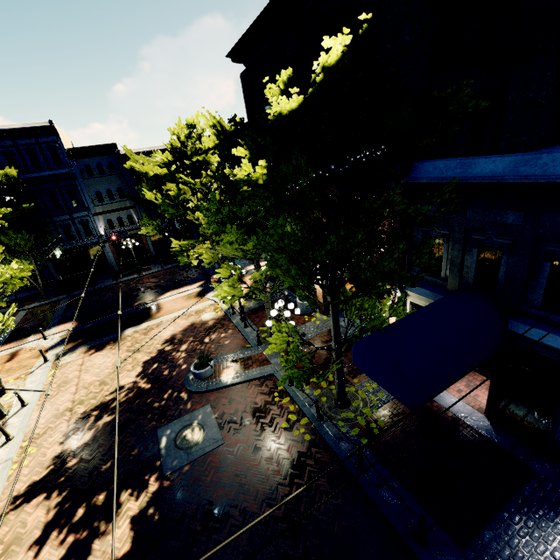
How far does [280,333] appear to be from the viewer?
8.16m

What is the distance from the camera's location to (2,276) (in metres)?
12.1

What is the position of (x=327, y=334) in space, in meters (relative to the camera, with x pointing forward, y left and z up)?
(14.27, -2.43, -2.79)

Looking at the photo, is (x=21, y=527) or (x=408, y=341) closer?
(x=408, y=341)

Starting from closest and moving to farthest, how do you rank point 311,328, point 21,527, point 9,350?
1. point 21,527
2. point 311,328
3. point 9,350

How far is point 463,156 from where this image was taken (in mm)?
9883

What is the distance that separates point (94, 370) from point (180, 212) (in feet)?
31.3

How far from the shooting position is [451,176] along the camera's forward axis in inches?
285

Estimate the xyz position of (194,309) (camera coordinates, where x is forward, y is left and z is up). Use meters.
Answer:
(19.41, 5.91, -2.03)

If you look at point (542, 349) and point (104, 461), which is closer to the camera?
point (542, 349)

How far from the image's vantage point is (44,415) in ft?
40.2

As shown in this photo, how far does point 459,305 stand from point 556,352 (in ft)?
7.31

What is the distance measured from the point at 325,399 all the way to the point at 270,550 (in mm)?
4676

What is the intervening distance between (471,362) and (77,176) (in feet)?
110

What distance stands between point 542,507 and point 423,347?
16.1ft

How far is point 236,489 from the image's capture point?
8.24m

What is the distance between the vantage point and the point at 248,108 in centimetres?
1586

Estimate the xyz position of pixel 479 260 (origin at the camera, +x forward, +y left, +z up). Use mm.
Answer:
(7922, -5632, 557)

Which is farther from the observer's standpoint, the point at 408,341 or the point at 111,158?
the point at 111,158

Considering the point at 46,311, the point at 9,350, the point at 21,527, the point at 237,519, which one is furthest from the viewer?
the point at 46,311

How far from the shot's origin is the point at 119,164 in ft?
92.7

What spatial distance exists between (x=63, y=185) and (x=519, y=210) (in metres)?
34.0

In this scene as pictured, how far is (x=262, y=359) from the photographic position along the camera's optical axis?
13281mm
